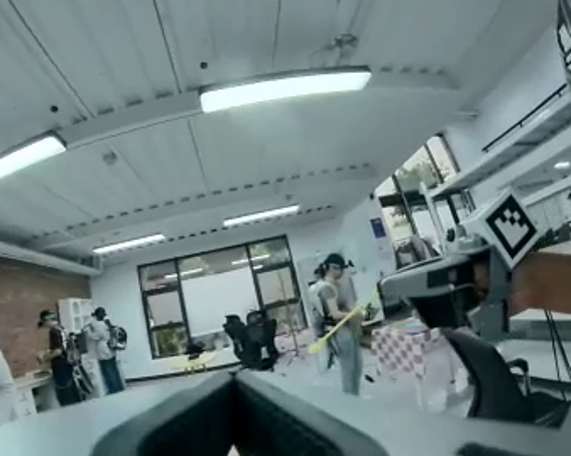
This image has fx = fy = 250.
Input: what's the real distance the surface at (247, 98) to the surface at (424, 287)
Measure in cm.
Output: 153.0
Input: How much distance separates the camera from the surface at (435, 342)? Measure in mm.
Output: 1646
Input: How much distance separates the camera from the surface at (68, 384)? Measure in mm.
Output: 2039
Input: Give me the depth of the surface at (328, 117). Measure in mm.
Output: 2521
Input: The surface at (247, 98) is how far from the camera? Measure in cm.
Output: 148.5
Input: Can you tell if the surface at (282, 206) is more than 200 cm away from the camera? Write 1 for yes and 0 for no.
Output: 1
